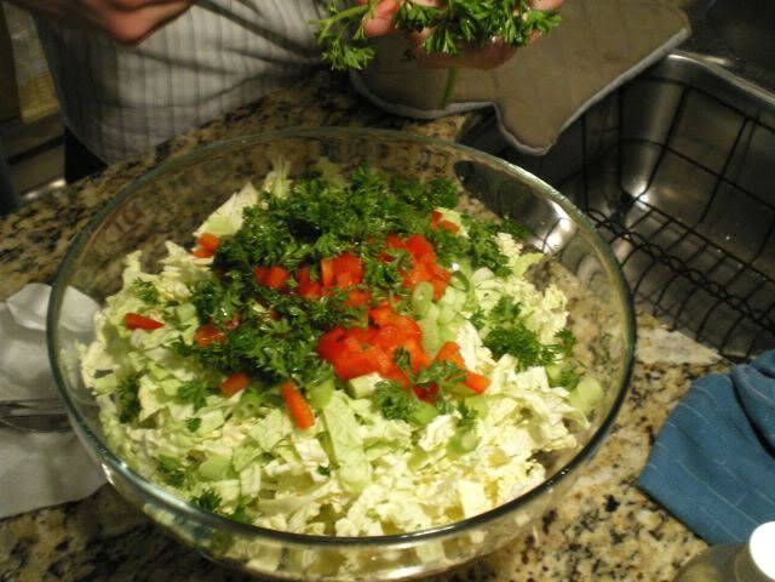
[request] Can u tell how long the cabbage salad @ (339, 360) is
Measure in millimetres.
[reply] 265
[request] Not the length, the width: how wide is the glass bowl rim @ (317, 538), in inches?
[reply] 10.6
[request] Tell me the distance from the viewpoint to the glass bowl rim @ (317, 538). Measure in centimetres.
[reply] 51.4
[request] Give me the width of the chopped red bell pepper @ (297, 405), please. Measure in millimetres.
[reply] 10
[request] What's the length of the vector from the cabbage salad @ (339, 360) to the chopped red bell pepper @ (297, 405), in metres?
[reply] 0.031
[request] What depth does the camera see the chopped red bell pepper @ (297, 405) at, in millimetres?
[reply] 592
